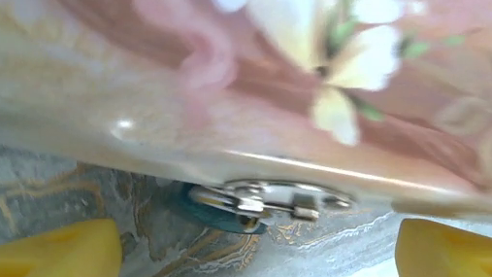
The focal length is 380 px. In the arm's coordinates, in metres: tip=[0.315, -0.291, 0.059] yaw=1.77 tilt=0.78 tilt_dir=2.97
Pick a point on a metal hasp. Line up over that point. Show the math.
Metal hasp: pixel (257, 201)
Spot straight below the gripper: (216, 230)
Gap right in the image ≈ -0.009 m, ignoring height (the point only appears right of the landing spot because of the viewpoint)
Gap up in the image ≈ 0.009 m
Image right, in the arm's axes = (cos(yaw), sin(yaw)) = (cos(1.77), sin(1.77)) = (-0.198, 0.980)
Image up, in the arm's axes = (-sin(yaw), cos(yaw)) = (-0.980, -0.198)
Move = gap right * image right + gap up * image up = -0.009 * (-0.198, 0.980) + 0.009 * (-0.980, -0.198) = (-0.007, -0.011) m
Goal = tip + move = (0.315, -0.291) + (-0.007, -0.011) = (0.308, -0.302) m
Distance to move = sqrt((-0.007)^2 + (-0.011)^2) = 0.013 m
Lined up to begin with (within 0.02 m)? 0.013 < 0.02, so yes
